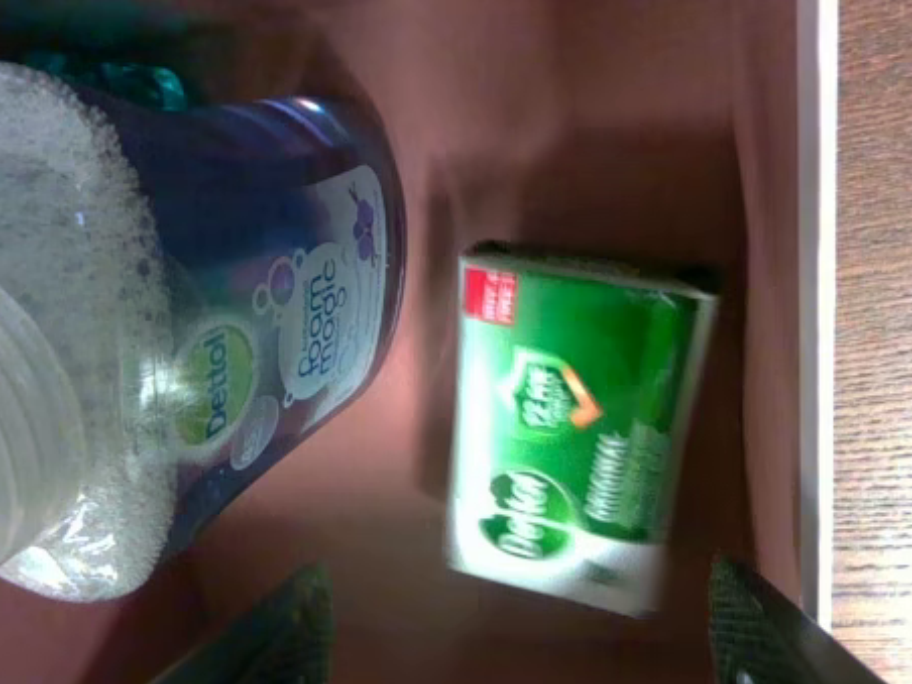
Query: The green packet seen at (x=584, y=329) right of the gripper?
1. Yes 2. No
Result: 1.
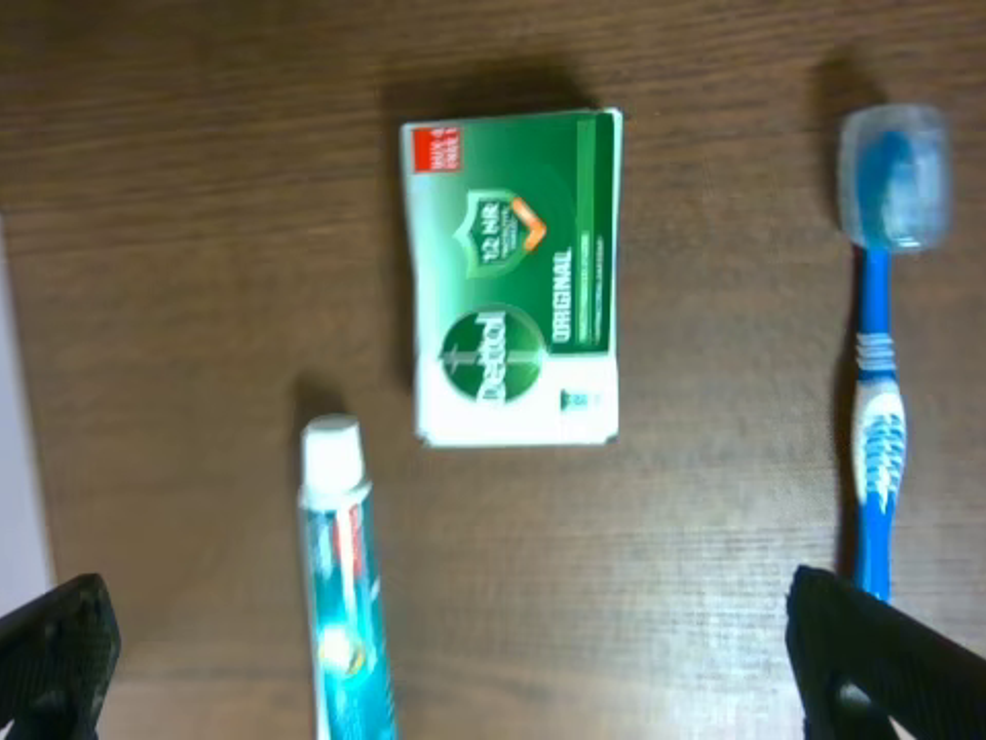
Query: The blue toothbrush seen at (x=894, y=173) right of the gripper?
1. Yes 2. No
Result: 1.
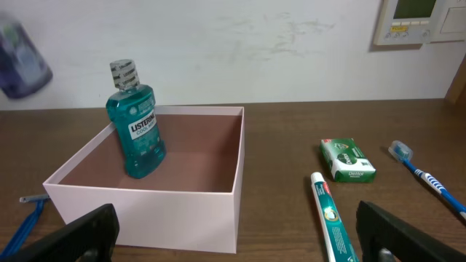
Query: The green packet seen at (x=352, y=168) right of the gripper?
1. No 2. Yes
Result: 2.
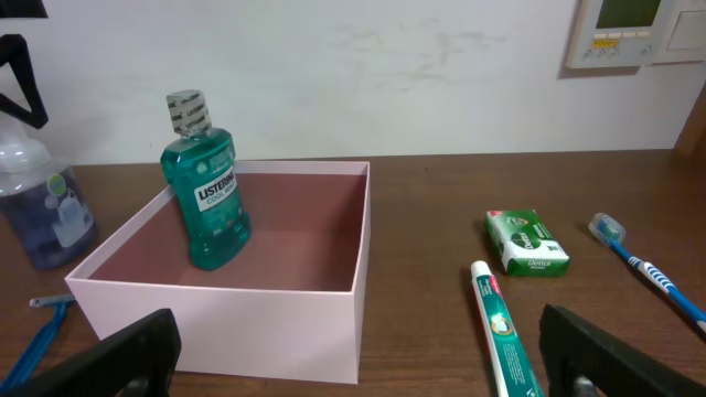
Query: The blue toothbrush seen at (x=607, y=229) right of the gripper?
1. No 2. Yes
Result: 2.
